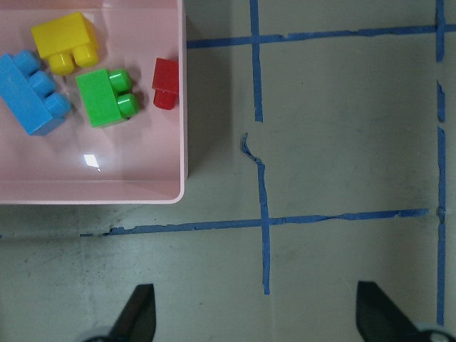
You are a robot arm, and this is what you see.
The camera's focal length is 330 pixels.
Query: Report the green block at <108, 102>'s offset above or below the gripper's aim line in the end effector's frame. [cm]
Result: 11.2 cm up.
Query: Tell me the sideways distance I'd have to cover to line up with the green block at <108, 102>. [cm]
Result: 15.7 cm left.
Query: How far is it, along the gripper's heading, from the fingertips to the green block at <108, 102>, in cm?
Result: 24.9 cm.
